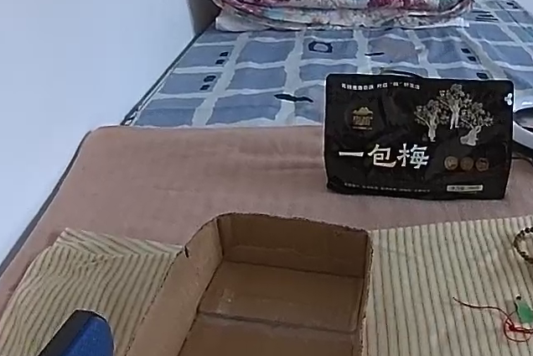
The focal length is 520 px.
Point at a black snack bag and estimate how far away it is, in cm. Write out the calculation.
Pixel: (397, 136)
Opposite edges: (325, 132), (510, 142)
Size in the image = √((510 - 325)² + (142 - 132)²) = 185 px
Real size ≈ 23.1 cm
Distance from the camera = focal length · real size / size in the image = 520 · 23.1 / 185 = 64.9 cm
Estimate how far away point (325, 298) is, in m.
0.493
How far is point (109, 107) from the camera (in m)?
0.859
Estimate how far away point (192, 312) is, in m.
0.470
